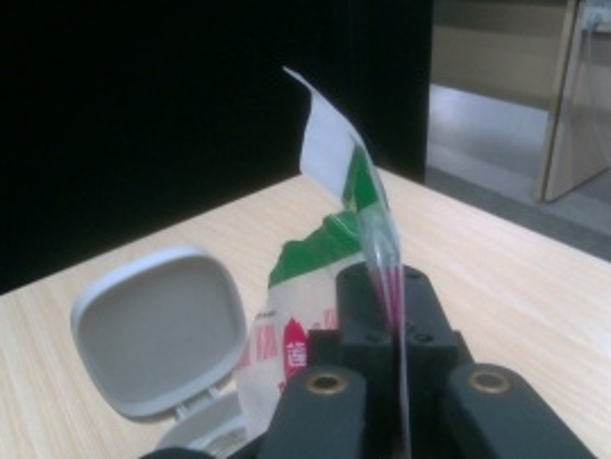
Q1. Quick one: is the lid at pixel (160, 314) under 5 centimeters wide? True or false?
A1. false

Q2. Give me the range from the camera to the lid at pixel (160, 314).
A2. roughly 22.1 centimeters

